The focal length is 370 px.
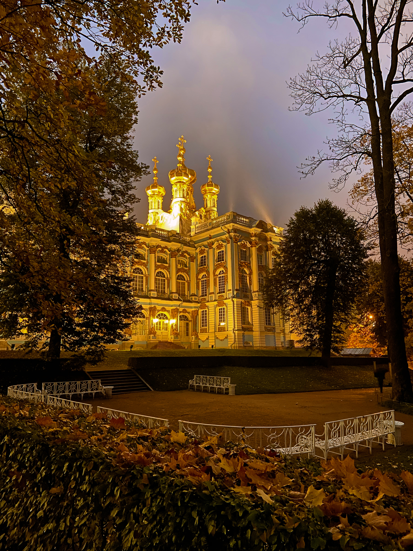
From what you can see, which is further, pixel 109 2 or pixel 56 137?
pixel 56 137

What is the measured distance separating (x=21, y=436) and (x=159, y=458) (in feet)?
6.18

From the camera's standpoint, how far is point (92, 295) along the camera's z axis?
8.30m

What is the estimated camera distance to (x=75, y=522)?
2.97m

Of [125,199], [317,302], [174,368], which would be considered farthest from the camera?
[317,302]

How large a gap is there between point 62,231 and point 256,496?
6.67 m

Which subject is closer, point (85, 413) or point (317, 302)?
point (85, 413)

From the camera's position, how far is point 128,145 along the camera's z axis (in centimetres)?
1784

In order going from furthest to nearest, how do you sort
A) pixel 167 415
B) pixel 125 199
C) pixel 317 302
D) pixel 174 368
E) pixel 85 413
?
pixel 317 302 > pixel 174 368 > pixel 125 199 > pixel 167 415 > pixel 85 413

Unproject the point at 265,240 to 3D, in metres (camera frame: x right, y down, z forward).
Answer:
(7.25, -4.31, 45.12)

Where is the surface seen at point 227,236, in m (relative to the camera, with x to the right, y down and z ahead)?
(2.48, -4.44, 42.31)

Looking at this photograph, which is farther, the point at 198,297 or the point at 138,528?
the point at 198,297

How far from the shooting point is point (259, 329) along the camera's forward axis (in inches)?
1628

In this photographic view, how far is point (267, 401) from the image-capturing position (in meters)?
14.6

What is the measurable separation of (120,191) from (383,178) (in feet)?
37.7

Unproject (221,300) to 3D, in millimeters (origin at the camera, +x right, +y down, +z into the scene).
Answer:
(1755, 2860, 42312)

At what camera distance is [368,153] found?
41.0 feet

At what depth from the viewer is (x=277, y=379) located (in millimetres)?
20625

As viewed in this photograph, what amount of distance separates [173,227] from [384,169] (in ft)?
152

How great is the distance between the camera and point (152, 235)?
140 ft

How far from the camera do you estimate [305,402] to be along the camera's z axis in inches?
567

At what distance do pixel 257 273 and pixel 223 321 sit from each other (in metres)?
7.05

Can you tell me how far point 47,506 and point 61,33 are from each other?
580 centimetres
